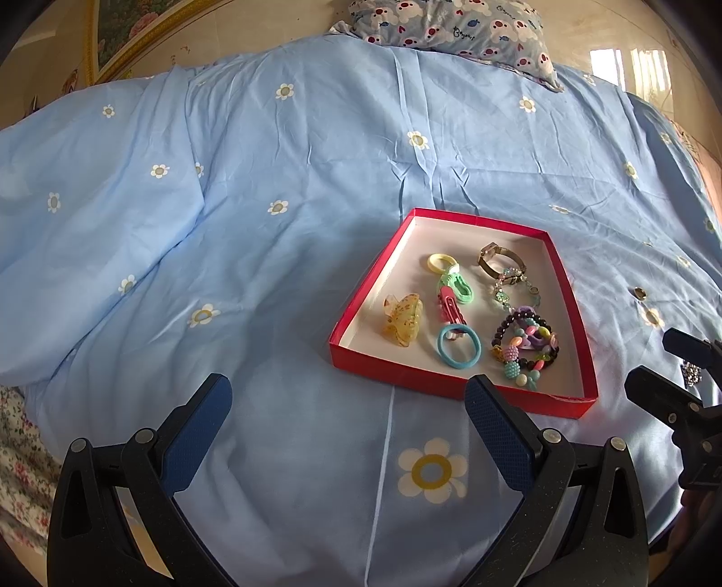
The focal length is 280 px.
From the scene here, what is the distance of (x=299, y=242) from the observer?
435 millimetres

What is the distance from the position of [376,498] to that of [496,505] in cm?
7.7

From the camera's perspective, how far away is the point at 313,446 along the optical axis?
178mm

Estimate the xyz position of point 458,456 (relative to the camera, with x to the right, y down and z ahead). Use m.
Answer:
(0.072, 0.104, 0.150)

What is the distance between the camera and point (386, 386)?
0.203 metres

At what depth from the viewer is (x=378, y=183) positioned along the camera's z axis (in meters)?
0.523

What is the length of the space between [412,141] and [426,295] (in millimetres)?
382

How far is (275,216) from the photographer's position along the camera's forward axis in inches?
21.11

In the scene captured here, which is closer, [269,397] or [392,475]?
[392,475]

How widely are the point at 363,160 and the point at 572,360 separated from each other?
1.681 ft

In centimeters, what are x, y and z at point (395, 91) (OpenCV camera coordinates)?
(10.3, -44.6, 47.8)

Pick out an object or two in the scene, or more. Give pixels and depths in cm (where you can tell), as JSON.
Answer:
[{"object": "bedspread", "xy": [280, 270], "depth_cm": 38.1}, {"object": "red tray", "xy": [584, 356]}, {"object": "gold ring", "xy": [639, 294]}]

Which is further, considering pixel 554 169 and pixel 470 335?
pixel 554 169

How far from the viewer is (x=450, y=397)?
7.18 inches

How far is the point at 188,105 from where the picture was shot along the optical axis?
1.831ft

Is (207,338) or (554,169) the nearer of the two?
(207,338)

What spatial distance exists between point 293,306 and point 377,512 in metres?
0.227

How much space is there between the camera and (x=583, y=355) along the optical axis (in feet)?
0.546
